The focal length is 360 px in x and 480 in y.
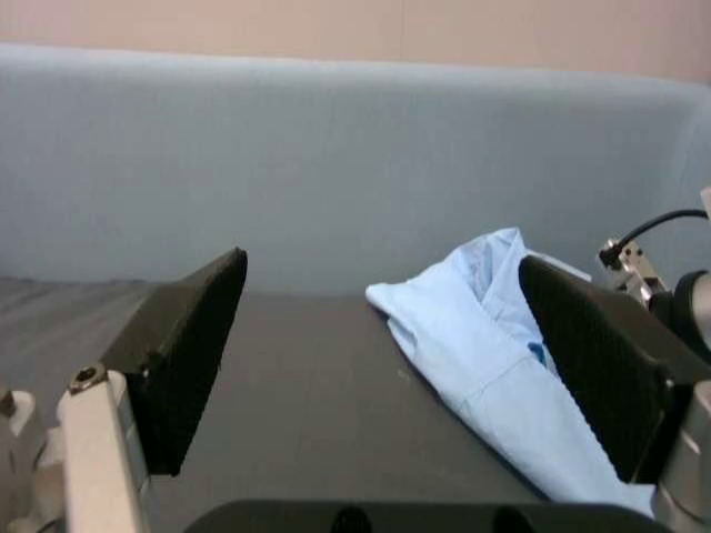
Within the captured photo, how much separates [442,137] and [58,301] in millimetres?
768

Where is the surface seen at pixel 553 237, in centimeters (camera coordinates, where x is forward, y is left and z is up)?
(74.7, -42.1, 5.0)

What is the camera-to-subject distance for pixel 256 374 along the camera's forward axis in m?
0.499

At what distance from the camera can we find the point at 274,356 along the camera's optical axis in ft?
1.756

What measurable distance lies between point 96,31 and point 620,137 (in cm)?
104.5

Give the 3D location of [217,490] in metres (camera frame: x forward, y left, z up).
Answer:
(0.353, 0.133, -0.163)

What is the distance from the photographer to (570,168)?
2.308 ft

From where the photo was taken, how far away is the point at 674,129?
0.678 metres

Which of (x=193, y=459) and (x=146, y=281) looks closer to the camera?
(x=193, y=459)

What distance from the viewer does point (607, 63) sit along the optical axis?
0.726 m

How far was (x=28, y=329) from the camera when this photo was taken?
59.1 centimetres

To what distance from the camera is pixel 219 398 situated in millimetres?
455

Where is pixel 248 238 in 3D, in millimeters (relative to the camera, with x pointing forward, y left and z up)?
(748, 215, 48)

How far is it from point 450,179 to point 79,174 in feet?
2.446

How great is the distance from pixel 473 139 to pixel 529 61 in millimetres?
182

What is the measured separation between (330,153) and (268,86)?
146mm

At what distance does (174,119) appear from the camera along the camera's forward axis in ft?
2.248

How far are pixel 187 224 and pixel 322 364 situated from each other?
0.412 meters

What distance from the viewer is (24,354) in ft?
1.731

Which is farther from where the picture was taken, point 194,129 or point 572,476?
point 194,129

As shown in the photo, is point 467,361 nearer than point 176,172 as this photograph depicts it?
Yes
